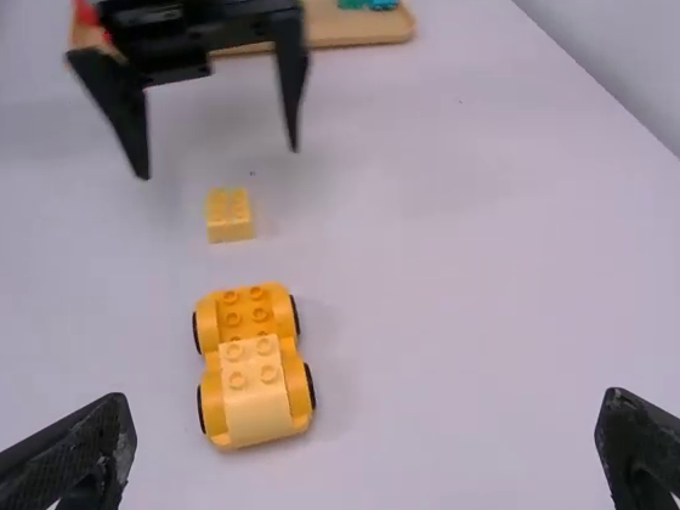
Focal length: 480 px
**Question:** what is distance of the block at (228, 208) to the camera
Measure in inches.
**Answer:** ~13.6 in

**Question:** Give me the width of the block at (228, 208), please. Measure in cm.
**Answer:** ~3.0 cm

